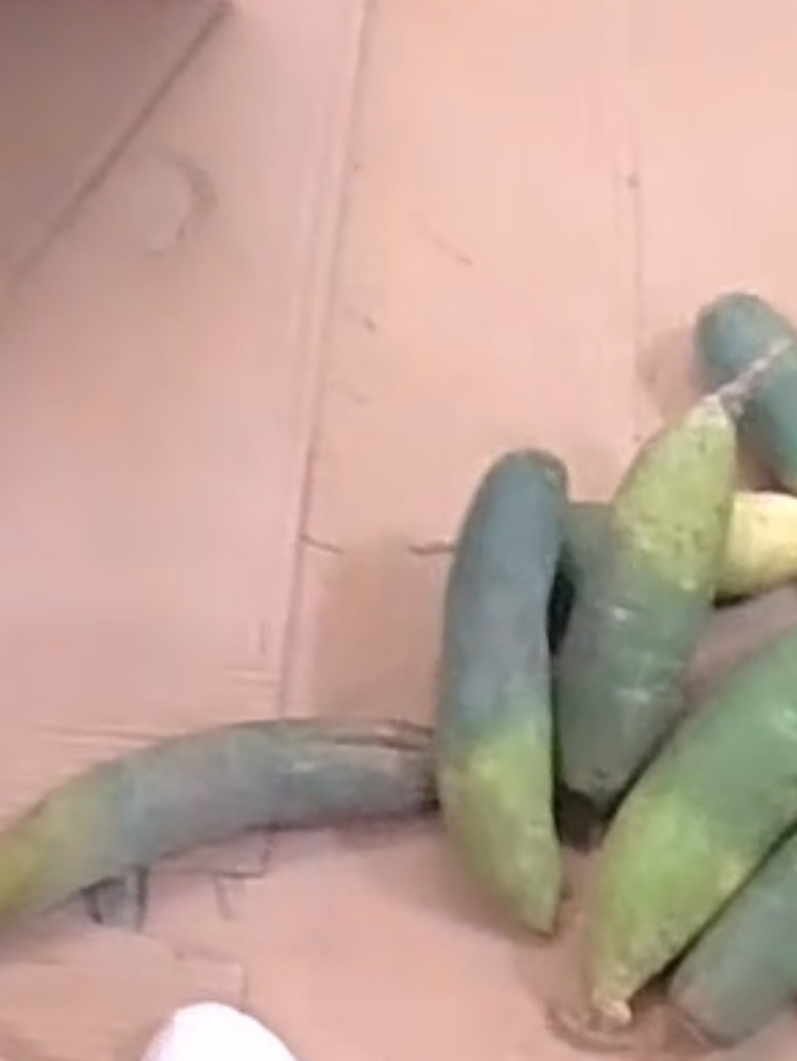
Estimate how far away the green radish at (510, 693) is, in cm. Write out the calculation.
Edges: (522, 450), (513, 921)
True size ~ 21.1 cm
Apparent size = sqrt((522 - 513)**2 + (921 - 450)**2) = 471 px
Focal length ~ 1660 px
Distance = focal length * true size / apparent size = 1660 * 21.1 / 471 = 74.4 cm
